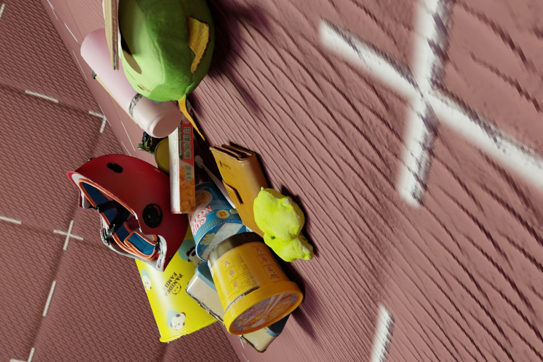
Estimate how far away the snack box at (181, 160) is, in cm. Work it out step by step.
Edges: (183, 118), (186, 213)
True size across the line of sight ~ 15.2 cm
Size in pixels = sqrt((186 - 183)**2 + (213 - 118)**2) = 95 px
Focal length ~ 460 px
Depth = focal length * true size / size in pixels = 460 * 15.2 / 95 = 73.6 cm
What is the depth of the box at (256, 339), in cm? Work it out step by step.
Edges: (191, 279), (278, 336)
True size across the line of sight ~ 17.3 cm
Size in pixels = sqrt((278 - 191)**2 + (336 - 279)**2) = 104 px
Depth = focal length * true size / size in pixels = 460 * 17.3 / 104 = 76.5 cm
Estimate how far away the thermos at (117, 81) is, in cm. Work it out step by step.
Edges: (84, 38), (173, 131)
True size across the line of sight ~ 19.6 cm
Size in pixels = sqrt((173 - 84)**2 + (131 - 38)**2) = 129 px
Depth = focal length * true size / size in pixels = 460 * 19.6 / 129 = 69.9 cm
